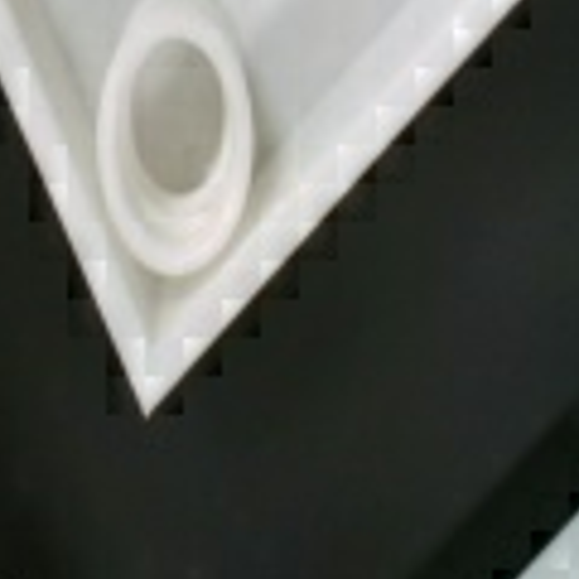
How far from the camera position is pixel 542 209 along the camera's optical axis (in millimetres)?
196

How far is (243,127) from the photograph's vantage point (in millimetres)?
165

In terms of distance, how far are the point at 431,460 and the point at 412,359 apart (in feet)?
0.057

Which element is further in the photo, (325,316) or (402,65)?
(325,316)

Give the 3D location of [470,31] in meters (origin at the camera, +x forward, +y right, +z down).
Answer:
(0.166, 0.039, -0.031)

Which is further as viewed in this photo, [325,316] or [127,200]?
[325,316]

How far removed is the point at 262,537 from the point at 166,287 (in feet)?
0.170

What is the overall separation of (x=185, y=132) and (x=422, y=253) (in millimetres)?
62

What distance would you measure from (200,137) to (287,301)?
0.032m

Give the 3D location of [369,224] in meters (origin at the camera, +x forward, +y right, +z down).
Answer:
(0.191, 0.020, -0.009)

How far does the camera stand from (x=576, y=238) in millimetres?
198

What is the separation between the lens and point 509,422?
20.6 centimetres

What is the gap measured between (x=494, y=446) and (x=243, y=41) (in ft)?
0.295

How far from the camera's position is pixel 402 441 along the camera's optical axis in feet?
0.668

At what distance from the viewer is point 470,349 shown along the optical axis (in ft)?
0.659

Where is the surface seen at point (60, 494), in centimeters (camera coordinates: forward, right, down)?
(19.5, -5.9, 3.0)

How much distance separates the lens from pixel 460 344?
20.0cm

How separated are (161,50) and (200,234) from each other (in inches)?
1.13

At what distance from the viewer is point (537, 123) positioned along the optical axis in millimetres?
191

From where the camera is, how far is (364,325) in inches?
7.72

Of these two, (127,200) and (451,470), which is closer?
(127,200)
